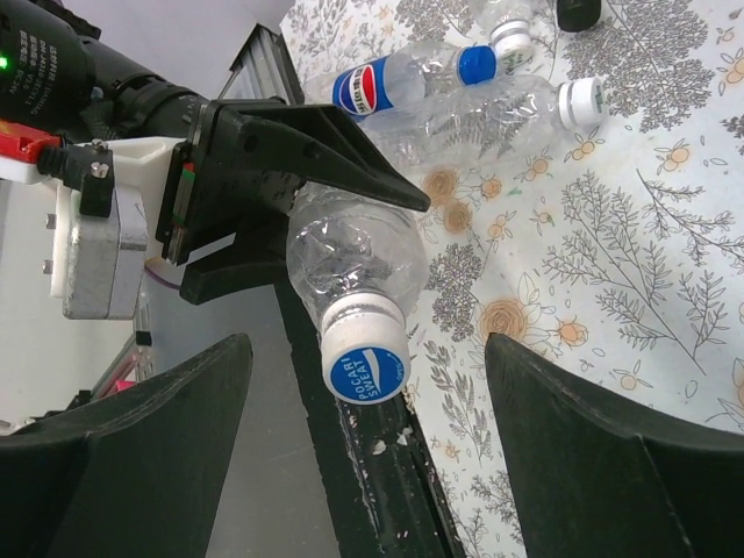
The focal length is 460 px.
Would you say my fingertips are to the left of the blue-labelled bottle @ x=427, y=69?
Yes
If the white bottle cap @ x=513, y=45 were moved to the right, would it end up farther from the gripper?
Yes
Say left or right: where is the gripper relative to the blue cap @ x=477, y=66 in the picture?
Left
